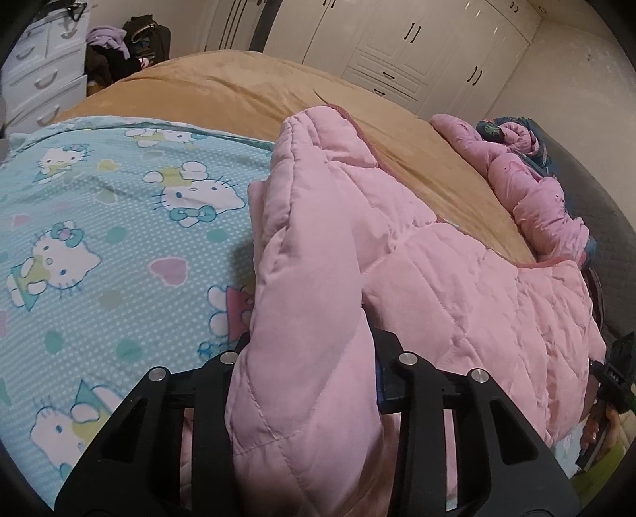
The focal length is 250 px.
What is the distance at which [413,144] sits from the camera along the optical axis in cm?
73.9

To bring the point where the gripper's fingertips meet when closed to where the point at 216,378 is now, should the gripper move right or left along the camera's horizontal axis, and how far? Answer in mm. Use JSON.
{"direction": "left", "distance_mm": 32}

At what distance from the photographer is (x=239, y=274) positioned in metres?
0.214

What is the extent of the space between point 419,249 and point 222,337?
0.162 metres

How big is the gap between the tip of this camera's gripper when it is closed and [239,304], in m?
0.094

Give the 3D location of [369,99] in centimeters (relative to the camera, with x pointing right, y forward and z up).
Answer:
(25.3, 99.7, 74.7)

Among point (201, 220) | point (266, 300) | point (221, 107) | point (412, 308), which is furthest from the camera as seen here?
point (221, 107)

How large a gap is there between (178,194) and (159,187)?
0.028 m

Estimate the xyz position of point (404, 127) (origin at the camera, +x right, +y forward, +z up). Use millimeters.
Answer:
(363, 881, 529)

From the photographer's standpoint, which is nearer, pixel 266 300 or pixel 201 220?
pixel 266 300

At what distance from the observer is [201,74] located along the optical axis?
20.12 inches

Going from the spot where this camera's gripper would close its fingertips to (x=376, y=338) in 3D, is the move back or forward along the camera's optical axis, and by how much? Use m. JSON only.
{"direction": "back", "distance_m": 0.044}

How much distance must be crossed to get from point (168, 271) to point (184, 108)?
36.0 cm

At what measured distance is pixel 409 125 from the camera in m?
0.962

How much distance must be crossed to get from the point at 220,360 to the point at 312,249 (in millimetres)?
51

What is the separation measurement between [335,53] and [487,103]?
171.0 cm

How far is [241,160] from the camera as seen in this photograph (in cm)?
30.4

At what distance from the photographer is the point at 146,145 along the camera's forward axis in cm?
25.8

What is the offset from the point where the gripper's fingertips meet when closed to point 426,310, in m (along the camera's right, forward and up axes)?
(0.069, 0.010, -0.001)

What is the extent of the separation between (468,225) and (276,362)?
0.562 m

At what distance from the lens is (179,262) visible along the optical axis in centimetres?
19.3

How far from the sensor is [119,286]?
153mm

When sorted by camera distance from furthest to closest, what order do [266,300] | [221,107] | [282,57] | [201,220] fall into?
[282,57]
[221,107]
[201,220]
[266,300]

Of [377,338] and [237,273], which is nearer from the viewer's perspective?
[377,338]

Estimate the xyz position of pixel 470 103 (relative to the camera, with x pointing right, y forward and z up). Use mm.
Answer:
(1636, 1876, 1602)

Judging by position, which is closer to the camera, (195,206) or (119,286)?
(119,286)

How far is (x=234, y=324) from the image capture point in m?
0.185
